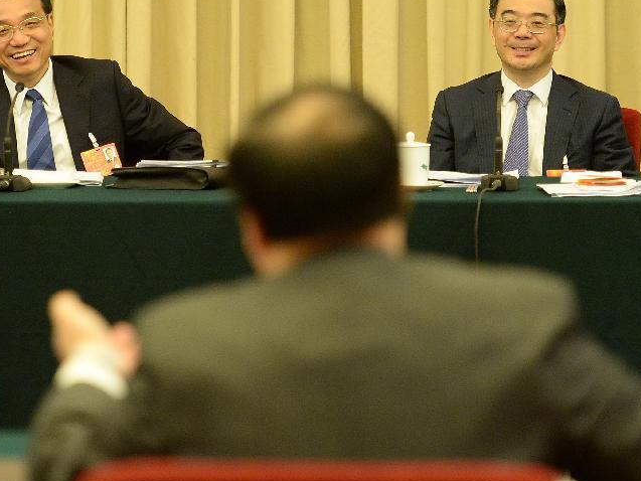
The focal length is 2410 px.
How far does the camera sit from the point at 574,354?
197cm

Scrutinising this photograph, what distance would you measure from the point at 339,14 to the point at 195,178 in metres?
4.50

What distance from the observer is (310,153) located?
6.44 ft

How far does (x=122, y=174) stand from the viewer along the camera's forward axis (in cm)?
602

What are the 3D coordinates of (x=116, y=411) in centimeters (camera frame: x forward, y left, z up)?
(207, 18, -15)

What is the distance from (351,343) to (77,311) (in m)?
0.56

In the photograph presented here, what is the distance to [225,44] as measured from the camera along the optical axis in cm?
1045

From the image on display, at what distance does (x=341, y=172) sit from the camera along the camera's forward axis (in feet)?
6.46

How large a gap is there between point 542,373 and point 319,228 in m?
0.22

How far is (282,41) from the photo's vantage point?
1032 centimetres

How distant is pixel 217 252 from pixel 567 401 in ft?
10.9

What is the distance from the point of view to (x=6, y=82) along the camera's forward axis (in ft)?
25.5

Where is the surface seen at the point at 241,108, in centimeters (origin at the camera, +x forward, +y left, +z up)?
(1040, 34, 57)

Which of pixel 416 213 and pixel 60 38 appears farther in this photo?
pixel 60 38

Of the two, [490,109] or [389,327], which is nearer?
[389,327]

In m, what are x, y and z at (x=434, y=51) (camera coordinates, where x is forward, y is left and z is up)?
(10.27, -0.48, 0.80)

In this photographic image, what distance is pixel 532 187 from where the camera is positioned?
592 centimetres

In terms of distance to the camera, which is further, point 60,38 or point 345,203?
point 60,38

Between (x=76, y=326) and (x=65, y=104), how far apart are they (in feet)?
17.6

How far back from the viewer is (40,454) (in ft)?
6.76

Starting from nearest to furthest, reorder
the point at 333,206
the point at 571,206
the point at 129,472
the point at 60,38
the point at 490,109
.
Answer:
1. the point at 129,472
2. the point at 333,206
3. the point at 571,206
4. the point at 490,109
5. the point at 60,38

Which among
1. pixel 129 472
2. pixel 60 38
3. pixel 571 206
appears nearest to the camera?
pixel 129 472

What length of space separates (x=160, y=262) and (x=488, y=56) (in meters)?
5.27
